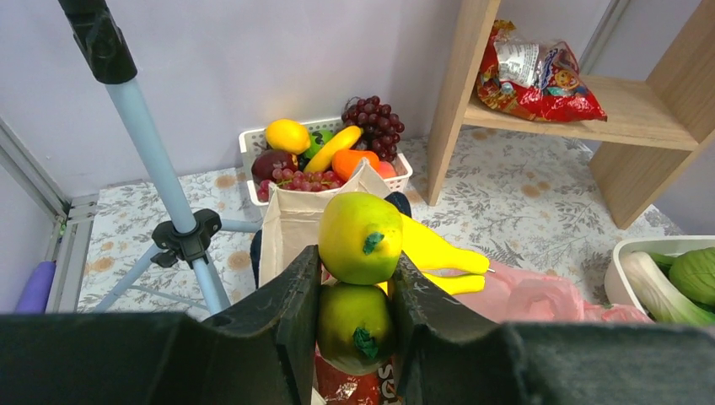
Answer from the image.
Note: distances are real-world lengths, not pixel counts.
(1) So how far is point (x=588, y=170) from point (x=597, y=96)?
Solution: Roughly 25.2 centimetres
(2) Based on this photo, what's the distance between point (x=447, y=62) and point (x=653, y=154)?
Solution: Roughly 42.2 centimetres
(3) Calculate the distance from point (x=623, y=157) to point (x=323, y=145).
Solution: Roughly 61.0 centimetres
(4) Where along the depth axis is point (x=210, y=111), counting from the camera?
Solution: Roughly 67.2 centimetres
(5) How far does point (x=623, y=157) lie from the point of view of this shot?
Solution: Roughly 73.0 centimetres
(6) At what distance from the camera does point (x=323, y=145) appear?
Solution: Roughly 72.2 centimetres
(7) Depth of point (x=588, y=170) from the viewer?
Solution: Roughly 83.9 centimetres
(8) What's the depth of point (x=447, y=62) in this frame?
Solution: Roughly 76.1 centimetres
